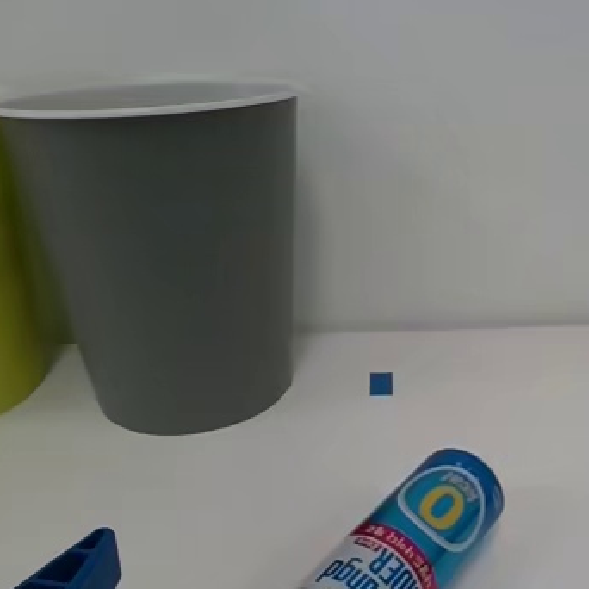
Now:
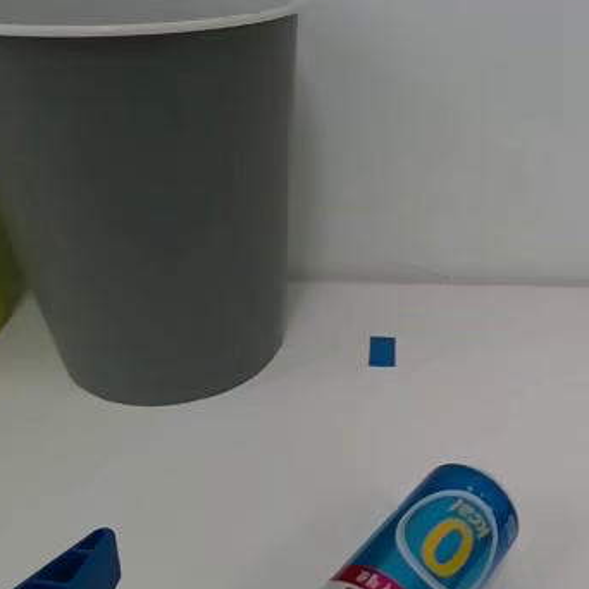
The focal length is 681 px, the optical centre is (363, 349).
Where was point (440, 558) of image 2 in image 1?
[435, 514]
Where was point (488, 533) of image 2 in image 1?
[476, 498]
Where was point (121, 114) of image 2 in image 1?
[158, 175]
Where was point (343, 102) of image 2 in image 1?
[337, 174]
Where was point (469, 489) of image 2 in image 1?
[458, 464]
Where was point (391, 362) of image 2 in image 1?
[389, 391]
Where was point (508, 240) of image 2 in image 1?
[488, 287]
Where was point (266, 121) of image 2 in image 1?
[273, 181]
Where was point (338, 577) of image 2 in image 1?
[350, 534]
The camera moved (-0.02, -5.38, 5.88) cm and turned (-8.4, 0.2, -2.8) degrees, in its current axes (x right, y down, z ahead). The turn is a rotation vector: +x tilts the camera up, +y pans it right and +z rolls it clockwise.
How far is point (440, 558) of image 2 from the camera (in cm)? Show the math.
Same point in image 1: (435, 514)
Lens distortion: small
Corrected for the turn = (435, 514) rotated by (8.4, -0.2, 2.8) degrees = (425, 414)
Disparity in y = 414 - 558 = -144 px
Pixels from centre = 414 - 349 = 65 px
Depth = (focal length · move down - pixels from centre · move ahead) / disparity = (681 · (-5.38) - 65 · 5.88) / (-144) = (-3663.78 - 382.2) / (-144) = -4045.98 / (-144) = 28.1 cm
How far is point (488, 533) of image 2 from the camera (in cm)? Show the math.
Same point in image 1: (476, 498)
Lens distortion: small
Corrected for the turn = (476, 498) rotated by (8.4, -0.2, 2.8) degrees = (466, 401)
Disparity in y = 401 - 533 = -132 px
Pixels from centre = 401 - 349 = 52 px
Depth = (focal length · move down - pixels from centre · move ahead) / disparity = (681 · (-5.38) - 52 · 5.88) / (-132) = (-3663.78 - 305.76) / (-132) = -3969.54 / (-132) = 30.1 cm
